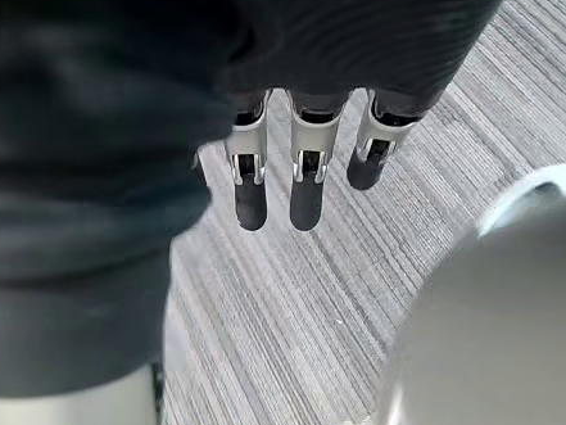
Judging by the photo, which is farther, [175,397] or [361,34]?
[175,397]

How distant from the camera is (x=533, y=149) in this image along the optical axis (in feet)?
1.645

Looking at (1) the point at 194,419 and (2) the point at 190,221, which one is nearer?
(2) the point at 190,221

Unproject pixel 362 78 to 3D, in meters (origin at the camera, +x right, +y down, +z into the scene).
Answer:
(0.016, -0.027, 0.082)

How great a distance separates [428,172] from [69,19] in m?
0.561

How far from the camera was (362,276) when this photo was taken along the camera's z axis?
557 mm

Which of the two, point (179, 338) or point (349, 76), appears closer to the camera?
point (349, 76)

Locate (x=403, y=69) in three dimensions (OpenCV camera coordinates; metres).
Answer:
(0.024, -0.028, 0.080)

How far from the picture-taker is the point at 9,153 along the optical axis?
0.139ft

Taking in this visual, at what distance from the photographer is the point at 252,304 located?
0.623 m

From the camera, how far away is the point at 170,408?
644mm

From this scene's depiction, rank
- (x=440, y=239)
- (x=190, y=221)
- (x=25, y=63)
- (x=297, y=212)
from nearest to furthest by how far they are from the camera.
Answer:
(x=25, y=63), (x=190, y=221), (x=297, y=212), (x=440, y=239)

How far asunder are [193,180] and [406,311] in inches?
20.19

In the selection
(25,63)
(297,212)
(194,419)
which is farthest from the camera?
(194,419)

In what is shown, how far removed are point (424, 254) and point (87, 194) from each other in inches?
20.81

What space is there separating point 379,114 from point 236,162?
0.169 ft

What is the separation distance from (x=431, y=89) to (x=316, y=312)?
51.3 cm

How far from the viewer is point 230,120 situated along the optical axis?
2.49 inches

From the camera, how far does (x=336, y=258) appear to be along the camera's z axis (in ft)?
1.905

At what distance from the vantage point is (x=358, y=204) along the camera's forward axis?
0.586 meters

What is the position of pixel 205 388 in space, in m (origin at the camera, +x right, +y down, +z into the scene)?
(-0.128, 0.292, 0.623)

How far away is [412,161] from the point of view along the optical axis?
56.6 cm
